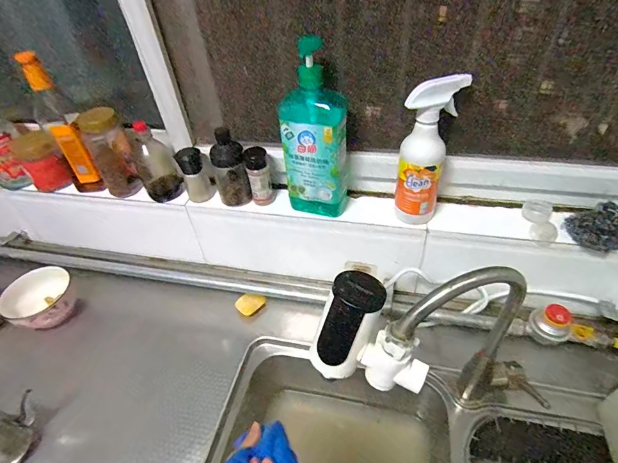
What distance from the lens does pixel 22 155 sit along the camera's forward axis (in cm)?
74.0

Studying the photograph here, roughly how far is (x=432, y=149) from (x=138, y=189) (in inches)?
21.82

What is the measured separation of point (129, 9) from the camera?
0.558m

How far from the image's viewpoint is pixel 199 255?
2.643 feet

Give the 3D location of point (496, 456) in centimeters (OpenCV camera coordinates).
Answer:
(33.4, 40.2, 66.0)

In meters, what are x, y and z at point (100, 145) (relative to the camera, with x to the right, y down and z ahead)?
(-0.386, -0.160, 0.686)

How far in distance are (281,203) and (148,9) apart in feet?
1.213

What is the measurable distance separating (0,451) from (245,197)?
0.548 meters

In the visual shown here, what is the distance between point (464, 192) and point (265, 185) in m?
0.340

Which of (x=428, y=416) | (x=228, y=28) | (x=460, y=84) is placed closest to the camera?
(x=460, y=84)

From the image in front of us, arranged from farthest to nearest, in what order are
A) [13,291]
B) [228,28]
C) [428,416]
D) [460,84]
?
[13,291], [428,416], [228,28], [460,84]

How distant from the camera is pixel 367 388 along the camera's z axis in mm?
764

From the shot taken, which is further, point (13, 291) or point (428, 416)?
point (13, 291)

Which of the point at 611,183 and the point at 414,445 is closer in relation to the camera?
the point at 611,183

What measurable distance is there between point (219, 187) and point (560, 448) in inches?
29.19

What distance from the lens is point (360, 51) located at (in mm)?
584

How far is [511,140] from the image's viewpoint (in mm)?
595

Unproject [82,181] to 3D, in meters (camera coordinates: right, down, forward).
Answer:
(-0.452, -0.099, 0.738)

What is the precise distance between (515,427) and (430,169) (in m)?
0.499

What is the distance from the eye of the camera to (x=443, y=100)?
492mm

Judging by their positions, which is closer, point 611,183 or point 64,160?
point 611,183

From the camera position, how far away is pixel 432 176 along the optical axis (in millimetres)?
551

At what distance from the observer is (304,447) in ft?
2.475
